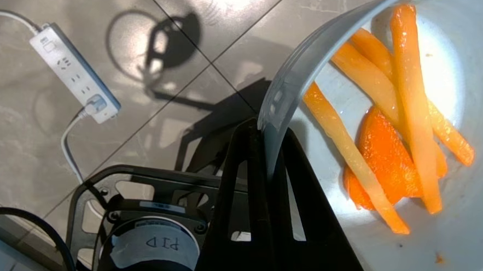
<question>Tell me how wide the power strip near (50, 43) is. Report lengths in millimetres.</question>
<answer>61 millimetres, roughly.</answer>
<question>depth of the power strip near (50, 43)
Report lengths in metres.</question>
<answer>That's 0.692 metres.</answer>
